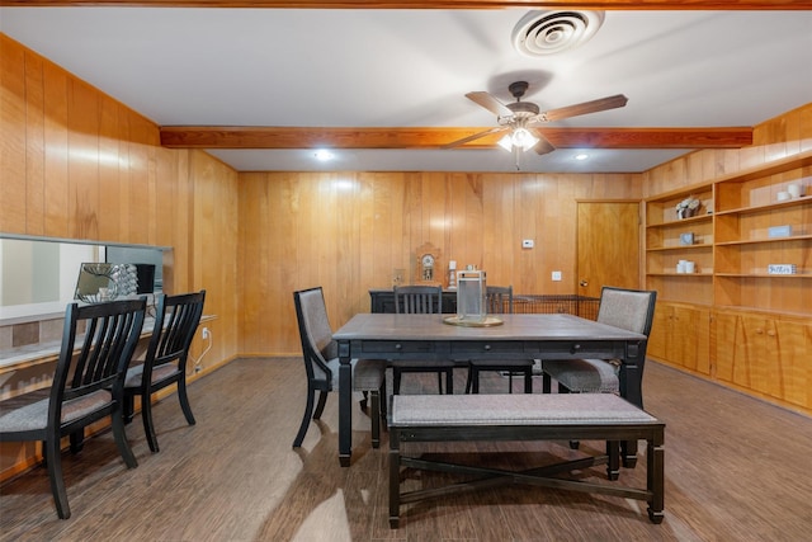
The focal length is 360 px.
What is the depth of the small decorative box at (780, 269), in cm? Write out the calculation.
Opposite edges: (767, 269), (796, 269)
Physical size ≈ 25.1 cm
Apparent size = 796 - 767 = 29 px
Distance = focal length · physical size / apparent size = 360 · 25.1 / 29 = 311.6 cm
